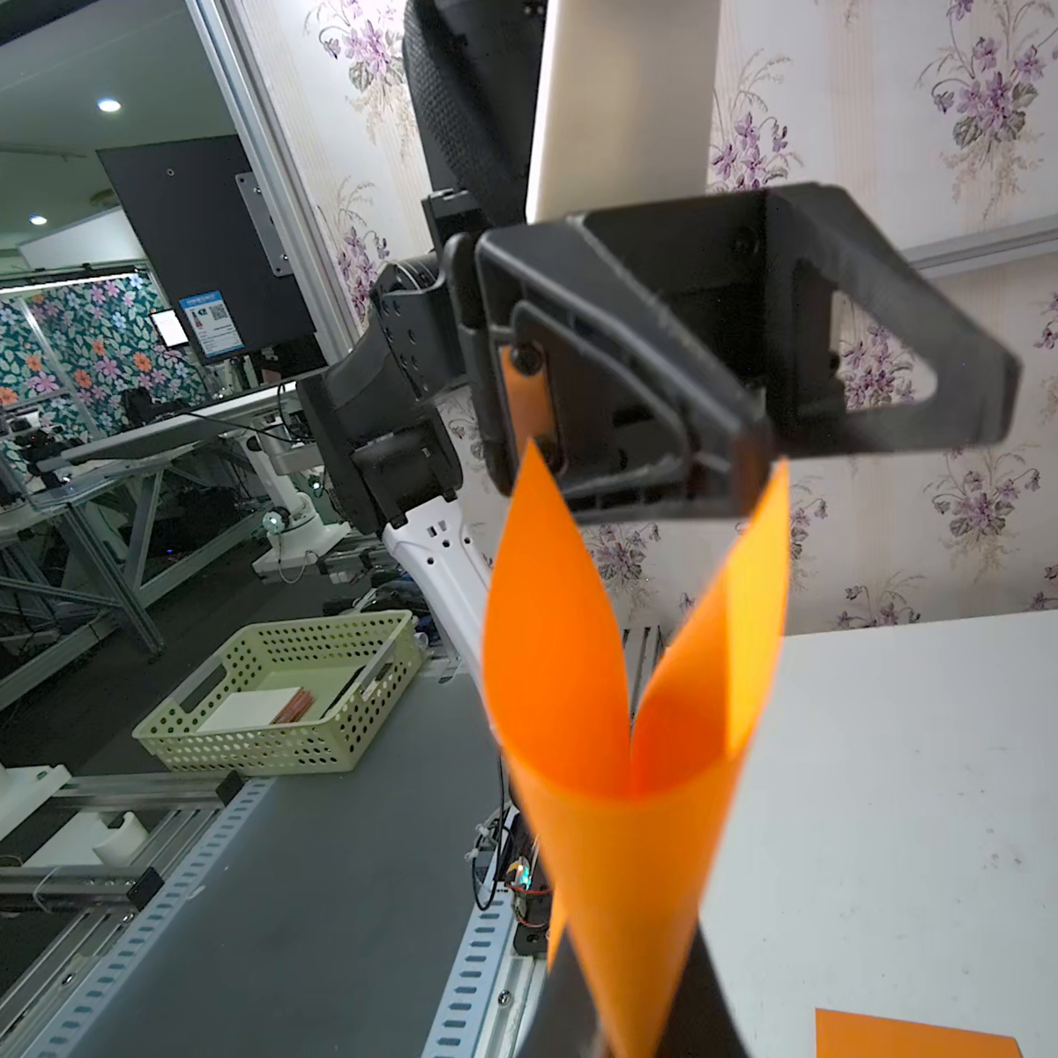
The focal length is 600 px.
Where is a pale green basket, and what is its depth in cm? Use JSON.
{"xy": [316, 651], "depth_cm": 89.4}
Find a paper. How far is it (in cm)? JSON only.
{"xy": [609, 843], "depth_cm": 5.1}
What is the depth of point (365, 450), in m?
0.461
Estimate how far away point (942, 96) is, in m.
0.551
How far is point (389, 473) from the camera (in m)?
0.470
